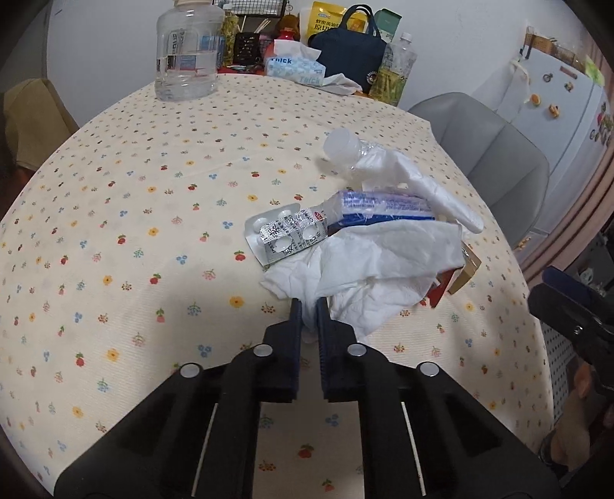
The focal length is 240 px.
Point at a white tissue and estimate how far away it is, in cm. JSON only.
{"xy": [376, 271], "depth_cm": 11.4}
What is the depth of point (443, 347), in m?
0.13
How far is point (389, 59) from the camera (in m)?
0.43
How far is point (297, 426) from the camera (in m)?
0.09
